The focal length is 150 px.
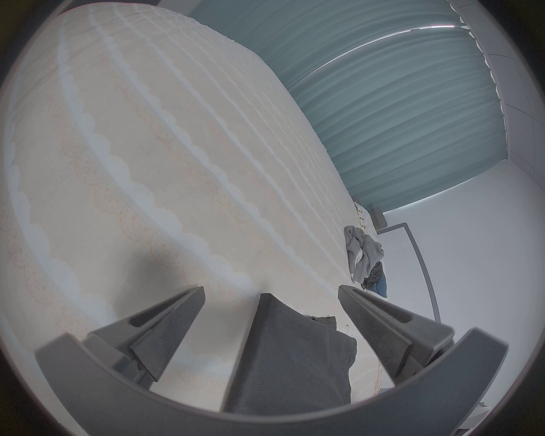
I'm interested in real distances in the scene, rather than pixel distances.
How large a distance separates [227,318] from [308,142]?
0.659m

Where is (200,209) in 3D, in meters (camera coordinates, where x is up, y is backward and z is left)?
(0.008, -0.124, 0.064)

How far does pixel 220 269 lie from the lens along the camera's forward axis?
121 mm

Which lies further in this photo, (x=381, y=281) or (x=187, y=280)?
(x=381, y=281)

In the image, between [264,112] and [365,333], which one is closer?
[365,333]

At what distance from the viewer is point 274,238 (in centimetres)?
19.2

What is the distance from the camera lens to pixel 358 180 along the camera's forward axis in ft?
4.667

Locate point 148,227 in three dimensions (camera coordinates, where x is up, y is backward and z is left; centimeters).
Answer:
(-0.7, -8.7, 8.8)

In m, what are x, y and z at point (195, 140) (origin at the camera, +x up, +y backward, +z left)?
(0.085, -0.138, 0.084)

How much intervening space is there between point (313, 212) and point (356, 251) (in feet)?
0.899

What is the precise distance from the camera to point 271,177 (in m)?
0.234

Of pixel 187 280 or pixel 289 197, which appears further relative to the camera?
pixel 289 197

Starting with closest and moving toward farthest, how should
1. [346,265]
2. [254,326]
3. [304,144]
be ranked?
[254,326] → [346,265] → [304,144]

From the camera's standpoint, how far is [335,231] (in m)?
0.435

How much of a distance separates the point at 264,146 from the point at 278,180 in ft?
0.235

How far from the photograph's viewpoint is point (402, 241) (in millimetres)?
1098

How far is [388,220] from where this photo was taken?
1409mm

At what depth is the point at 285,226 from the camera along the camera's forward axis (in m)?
0.222

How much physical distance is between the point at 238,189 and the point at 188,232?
80 millimetres

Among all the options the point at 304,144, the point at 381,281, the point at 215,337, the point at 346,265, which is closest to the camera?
the point at 215,337

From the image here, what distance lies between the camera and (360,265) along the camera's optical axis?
44.1 centimetres

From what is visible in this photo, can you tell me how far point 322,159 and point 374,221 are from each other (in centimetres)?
121.3

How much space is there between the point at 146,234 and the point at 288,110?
0.682 m
